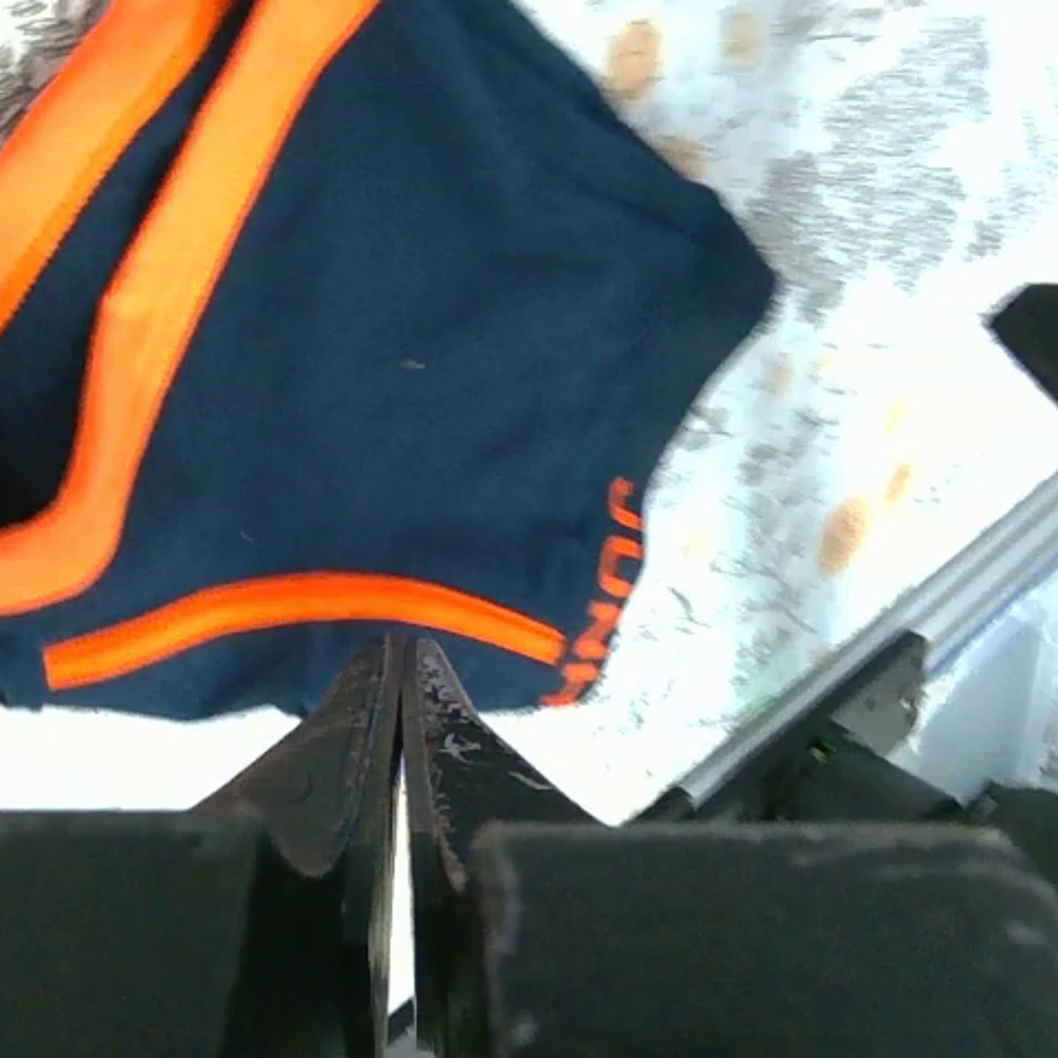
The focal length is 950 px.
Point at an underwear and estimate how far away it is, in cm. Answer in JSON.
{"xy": [247, 408], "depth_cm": 20.5}
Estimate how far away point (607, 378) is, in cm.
27.0
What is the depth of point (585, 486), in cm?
27.5
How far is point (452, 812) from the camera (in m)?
0.08
